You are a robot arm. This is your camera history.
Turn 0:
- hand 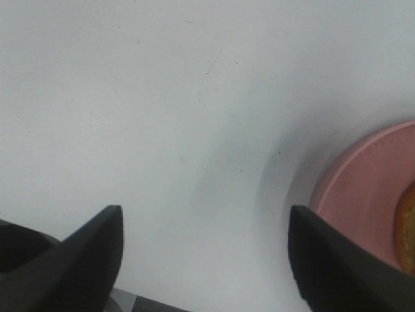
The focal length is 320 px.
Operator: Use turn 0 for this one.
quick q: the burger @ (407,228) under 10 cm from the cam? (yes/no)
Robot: No.
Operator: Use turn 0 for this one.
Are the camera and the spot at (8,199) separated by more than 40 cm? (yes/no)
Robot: No.
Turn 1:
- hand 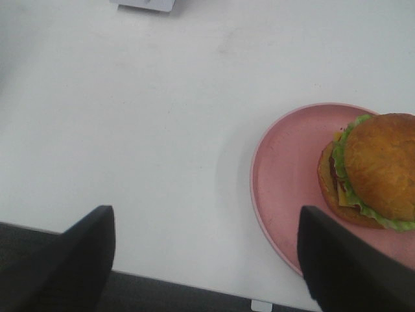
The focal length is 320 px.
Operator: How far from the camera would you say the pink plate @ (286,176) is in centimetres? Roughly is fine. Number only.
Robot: 37
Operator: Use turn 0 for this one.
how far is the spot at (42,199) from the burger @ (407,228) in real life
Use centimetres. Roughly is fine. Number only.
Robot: 29
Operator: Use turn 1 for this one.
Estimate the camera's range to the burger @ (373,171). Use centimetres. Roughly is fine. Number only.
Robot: 33
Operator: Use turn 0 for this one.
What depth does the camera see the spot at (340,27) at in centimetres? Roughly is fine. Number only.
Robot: 27
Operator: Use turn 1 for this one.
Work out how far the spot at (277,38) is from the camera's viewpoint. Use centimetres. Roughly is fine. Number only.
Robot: 48
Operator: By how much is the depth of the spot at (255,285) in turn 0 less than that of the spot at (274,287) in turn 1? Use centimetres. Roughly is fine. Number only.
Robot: 6
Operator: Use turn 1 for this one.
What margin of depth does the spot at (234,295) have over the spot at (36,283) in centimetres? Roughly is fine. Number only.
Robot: 24
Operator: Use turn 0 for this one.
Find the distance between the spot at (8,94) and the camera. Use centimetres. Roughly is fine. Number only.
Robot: 24
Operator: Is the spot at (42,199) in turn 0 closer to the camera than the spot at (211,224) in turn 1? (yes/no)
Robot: Yes.
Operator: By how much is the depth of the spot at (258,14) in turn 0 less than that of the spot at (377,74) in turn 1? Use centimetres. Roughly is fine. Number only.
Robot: 19
